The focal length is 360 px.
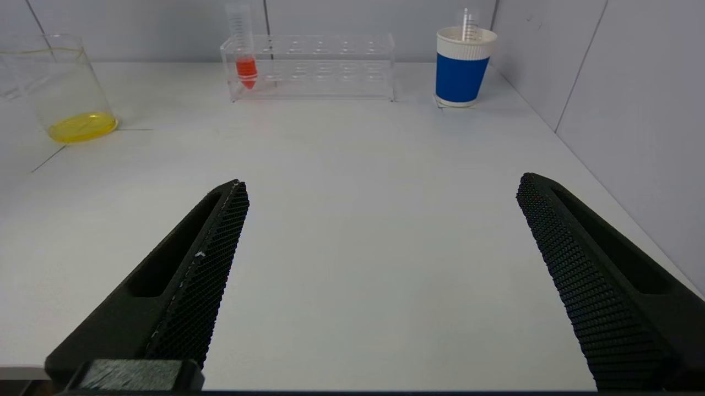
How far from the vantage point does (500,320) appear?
23.8 cm

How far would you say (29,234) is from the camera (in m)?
0.301

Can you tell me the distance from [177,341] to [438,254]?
235 mm

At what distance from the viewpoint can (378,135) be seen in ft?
1.434

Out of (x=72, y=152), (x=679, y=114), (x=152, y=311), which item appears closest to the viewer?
(x=152, y=311)

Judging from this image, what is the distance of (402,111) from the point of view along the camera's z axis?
0.490m

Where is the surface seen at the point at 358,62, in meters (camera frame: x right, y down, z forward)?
(0.005, -0.227, 0.578)

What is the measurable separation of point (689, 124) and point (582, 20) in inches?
7.44

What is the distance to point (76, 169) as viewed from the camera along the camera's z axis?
1.243 ft

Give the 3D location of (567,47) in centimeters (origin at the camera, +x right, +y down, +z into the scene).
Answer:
(25.0, -18.3, 42.0)

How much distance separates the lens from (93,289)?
0.257 meters

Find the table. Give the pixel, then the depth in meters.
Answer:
[357,165], 0.386 meters

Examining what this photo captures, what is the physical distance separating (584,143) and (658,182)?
0.353 ft

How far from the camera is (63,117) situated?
403 mm

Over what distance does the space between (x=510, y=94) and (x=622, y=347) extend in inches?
21.12

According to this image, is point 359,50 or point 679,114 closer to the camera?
point 679,114

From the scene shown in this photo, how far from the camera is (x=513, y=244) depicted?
0.967ft

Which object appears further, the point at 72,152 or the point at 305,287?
the point at 72,152
